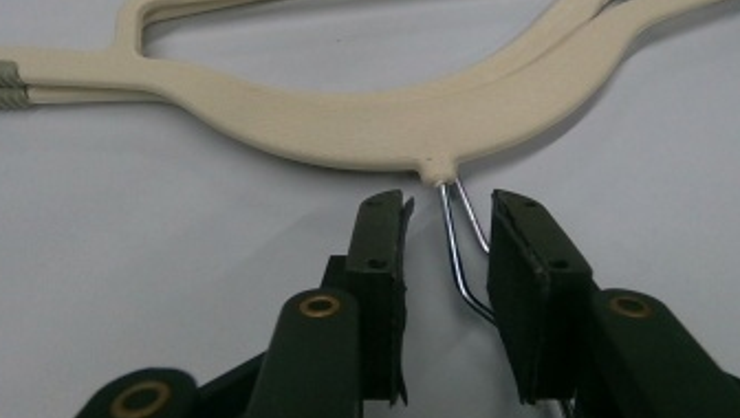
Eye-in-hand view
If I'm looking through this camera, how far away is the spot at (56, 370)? 0.105 m
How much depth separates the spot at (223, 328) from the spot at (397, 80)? 0.027 m
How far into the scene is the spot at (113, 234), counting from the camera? 0.118 m
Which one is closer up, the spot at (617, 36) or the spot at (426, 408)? The spot at (426, 408)
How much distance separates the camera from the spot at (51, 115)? 0.134 m
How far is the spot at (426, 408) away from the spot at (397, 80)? 0.085 m
